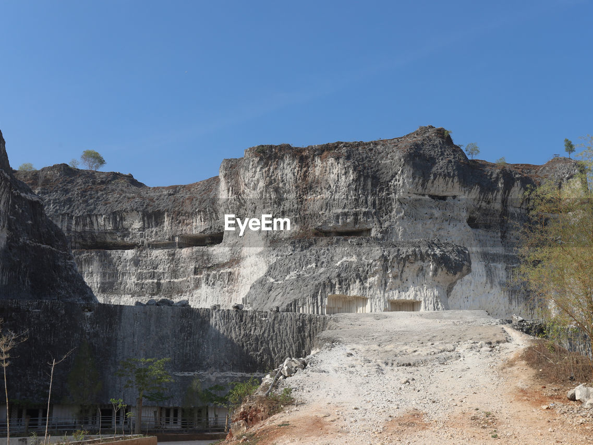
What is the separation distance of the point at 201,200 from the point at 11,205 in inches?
717

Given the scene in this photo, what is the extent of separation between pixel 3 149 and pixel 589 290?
26759 mm

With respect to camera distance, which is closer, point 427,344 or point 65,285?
point 427,344

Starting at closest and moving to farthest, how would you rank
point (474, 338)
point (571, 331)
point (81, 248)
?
point (571, 331) → point (474, 338) → point (81, 248)

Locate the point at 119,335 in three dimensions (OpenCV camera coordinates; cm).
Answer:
(-685, 436, 2580)

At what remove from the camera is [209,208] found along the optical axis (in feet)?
152

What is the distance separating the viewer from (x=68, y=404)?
24.4 meters

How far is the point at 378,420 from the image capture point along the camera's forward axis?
1440cm

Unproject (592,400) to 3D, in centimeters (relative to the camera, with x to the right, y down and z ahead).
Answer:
(587, 354, 1306)

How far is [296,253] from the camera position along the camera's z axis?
39.7m

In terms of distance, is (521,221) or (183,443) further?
(521,221)

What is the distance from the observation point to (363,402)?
15965 mm

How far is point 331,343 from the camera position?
70.9 ft

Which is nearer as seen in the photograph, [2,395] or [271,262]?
[2,395]

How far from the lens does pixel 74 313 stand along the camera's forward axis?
1008 inches

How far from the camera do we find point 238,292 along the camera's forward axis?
137ft

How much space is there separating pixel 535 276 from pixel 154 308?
15678 mm

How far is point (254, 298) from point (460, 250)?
38.3ft

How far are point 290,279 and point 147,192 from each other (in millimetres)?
18562

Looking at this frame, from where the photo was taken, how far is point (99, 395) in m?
24.6

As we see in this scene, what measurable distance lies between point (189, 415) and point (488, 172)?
2739 cm

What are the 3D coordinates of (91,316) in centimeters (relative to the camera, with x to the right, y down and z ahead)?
(-792, 365, 2578)

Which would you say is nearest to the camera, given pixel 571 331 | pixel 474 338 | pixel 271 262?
pixel 571 331
